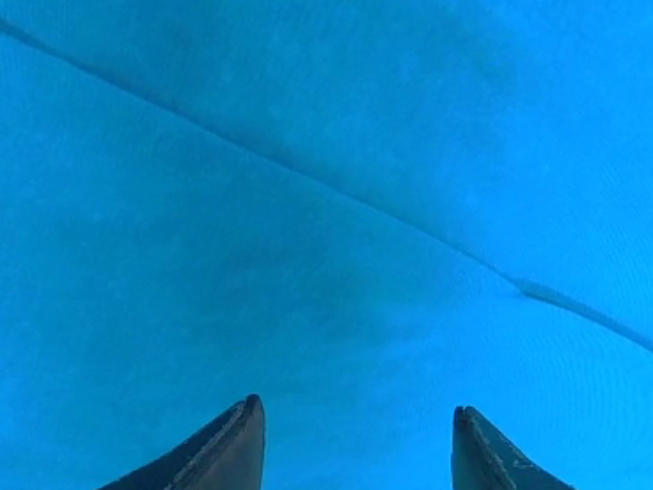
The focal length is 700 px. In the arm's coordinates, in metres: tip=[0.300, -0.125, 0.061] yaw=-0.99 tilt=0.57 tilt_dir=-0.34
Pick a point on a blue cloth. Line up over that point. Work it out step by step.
Blue cloth: at (597, 176)
Where the gripper would land: (277, 313)
Error right in the picture ≈ 0.104 m
Error up in the picture ≈ 0.025 m
Picture right, in the arm's axes = (cos(yaw), sin(yaw)) = (cos(-0.99), sin(-0.99)) = (0.549, -0.836)
Picture up, in the arm's axes = (-sin(yaw), cos(yaw)) = (0.836, 0.549)
Move = error right * picture right + error up * picture up = 0.104 * (0.549, -0.836) + 0.025 * (0.836, 0.549) = (0.078, -0.073) m
Goal = tip + move = (0.300, -0.125) + (0.078, -0.073) = (0.378, -0.198) m
Length of the move = sqrt(0.078^2 + (-0.073)^2) = 0.107 m
Lined up before moving (within 0.02 m)? 0.107 >= 0.02, so no
